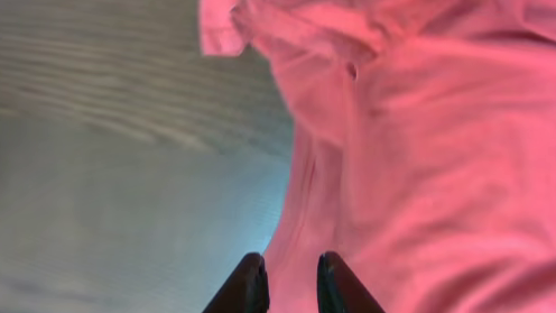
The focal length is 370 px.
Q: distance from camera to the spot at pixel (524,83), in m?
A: 0.258
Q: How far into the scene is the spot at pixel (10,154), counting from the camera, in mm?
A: 396
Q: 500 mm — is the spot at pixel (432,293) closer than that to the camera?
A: Yes.
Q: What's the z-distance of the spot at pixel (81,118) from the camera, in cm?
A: 36.4
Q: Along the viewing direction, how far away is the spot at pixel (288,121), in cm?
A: 31.0
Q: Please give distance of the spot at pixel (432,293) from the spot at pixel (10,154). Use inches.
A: 17.4
